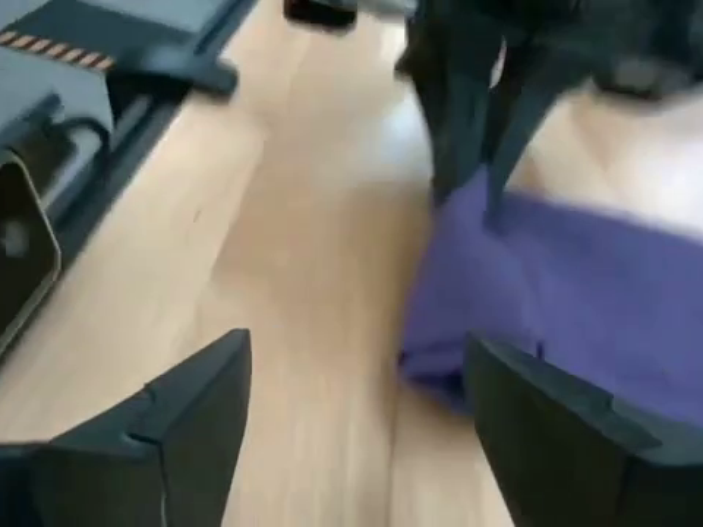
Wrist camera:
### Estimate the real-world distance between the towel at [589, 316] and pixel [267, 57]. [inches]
8.1

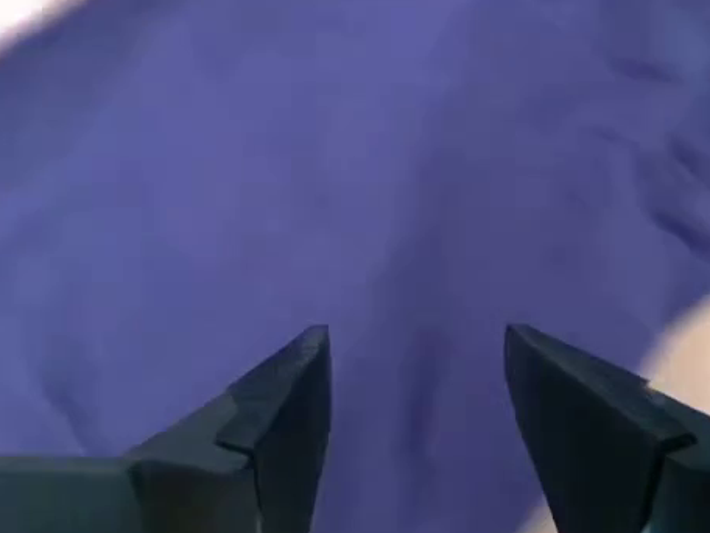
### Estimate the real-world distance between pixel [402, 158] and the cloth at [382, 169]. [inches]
0.3

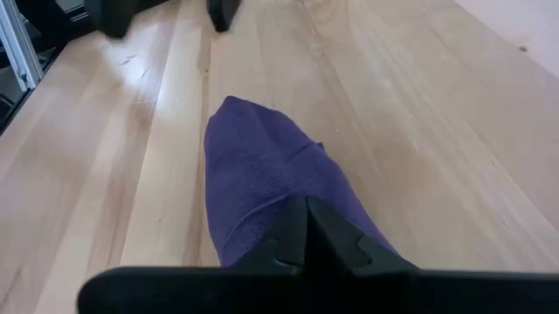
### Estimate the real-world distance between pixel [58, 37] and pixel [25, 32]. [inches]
1.3

